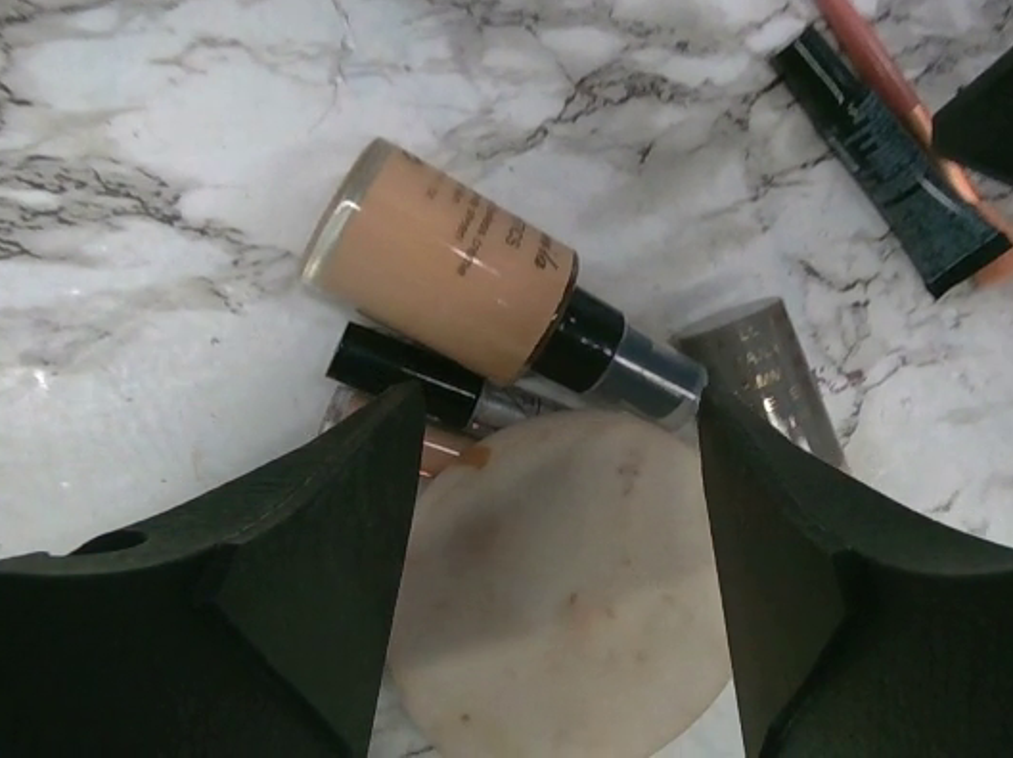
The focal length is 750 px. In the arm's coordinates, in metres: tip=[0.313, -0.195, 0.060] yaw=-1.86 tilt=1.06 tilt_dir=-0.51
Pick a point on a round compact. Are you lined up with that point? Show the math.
Round compact: at (560, 623)
Spot straight below the gripper: (515, 405)
Gap right in the picture ≈ 0.009 m
Gap up in the picture ≈ -0.049 m
Picture right, in the arm's axes = (cos(yaw), sin(yaw)) = (cos(-1.86), sin(-1.86)) = (-0.285, -0.958)
Picture up, in the arm's axes = (-sin(yaw), cos(yaw)) = (0.958, -0.285)
Move = gap right * picture right + gap up * picture up = 0.009 * (-0.285, -0.958) + (-0.049) * (0.958, -0.285) = (-0.050, 0.005) m
Goal = tip + move = (0.313, -0.195) + (-0.050, 0.005) = (0.263, -0.190) m
Distance to move = sqrt((-0.050)^2 + 0.005^2) = 0.050 m
Lined up (within 0.02 m)? 0.050 >= 0.02, so no
